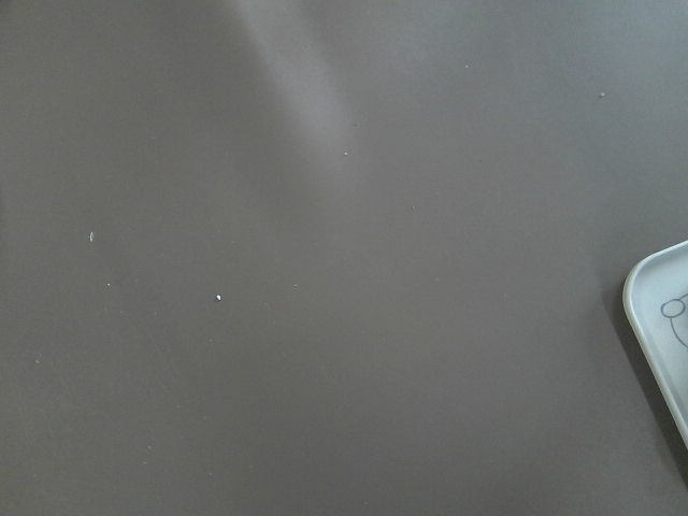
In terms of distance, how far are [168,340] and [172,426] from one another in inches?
2.25

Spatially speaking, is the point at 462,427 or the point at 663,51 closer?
the point at 462,427

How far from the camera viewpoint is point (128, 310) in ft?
1.132

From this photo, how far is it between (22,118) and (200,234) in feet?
0.520

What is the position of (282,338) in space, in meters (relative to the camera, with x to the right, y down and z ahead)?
(-0.043, 0.053, 0.346)

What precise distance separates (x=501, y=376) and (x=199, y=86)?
11.94 inches

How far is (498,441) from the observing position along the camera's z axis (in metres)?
0.340

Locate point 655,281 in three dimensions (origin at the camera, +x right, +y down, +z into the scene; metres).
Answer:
(0.224, 0.015, 0.360)

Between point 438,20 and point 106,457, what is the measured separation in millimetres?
395

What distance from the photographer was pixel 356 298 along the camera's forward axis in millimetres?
352

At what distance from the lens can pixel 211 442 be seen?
333mm

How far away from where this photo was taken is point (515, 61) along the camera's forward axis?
38.5cm

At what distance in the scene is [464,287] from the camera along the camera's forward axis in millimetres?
356

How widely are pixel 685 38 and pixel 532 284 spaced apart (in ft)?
0.785

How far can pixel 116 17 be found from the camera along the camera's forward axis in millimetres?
379

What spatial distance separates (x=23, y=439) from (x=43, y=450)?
0.016 metres

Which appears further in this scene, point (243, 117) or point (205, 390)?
point (243, 117)

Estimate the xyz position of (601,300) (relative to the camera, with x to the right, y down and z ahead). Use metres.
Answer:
(0.184, 0.028, 0.358)

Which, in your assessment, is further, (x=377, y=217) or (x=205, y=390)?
(x=377, y=217)

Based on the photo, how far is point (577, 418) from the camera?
0.345 meters

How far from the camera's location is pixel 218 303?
348 mm

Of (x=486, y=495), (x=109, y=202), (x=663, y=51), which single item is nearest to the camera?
(x=486, y=495)

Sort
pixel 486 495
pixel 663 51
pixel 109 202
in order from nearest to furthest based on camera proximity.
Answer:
pixel 486 495, pixel 109 202, pixel 663 51
